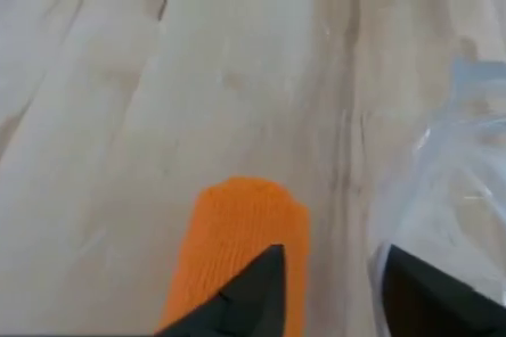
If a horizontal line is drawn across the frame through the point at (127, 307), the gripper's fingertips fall above it.
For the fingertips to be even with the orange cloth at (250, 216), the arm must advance 5 centimeters.
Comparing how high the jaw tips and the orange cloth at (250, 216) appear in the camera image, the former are lower.
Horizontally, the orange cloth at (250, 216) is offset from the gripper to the left.
